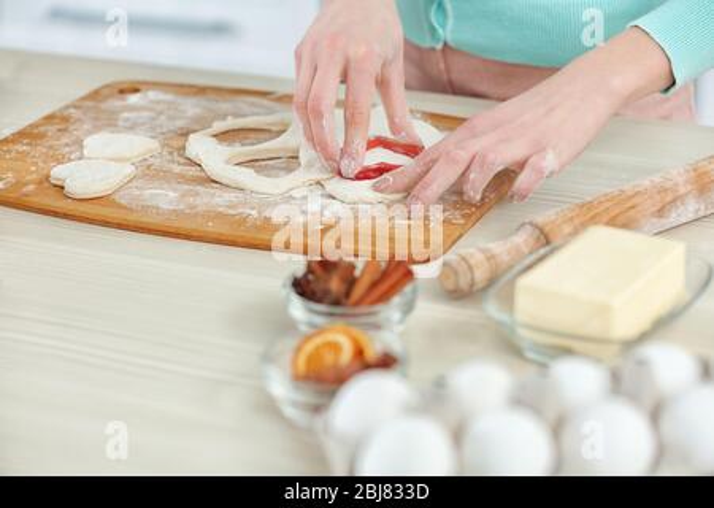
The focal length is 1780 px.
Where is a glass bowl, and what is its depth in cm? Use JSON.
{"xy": [308, 391], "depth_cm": 103.3}
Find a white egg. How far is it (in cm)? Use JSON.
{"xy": [408, 450], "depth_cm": 95.3}
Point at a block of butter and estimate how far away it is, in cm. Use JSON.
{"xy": [603, 284], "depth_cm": 108.4}
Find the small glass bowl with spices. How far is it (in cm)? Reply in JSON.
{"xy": [353, 296], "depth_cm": 112.2}
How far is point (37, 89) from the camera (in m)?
1.680
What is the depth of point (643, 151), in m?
1.481
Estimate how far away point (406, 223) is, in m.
1.309
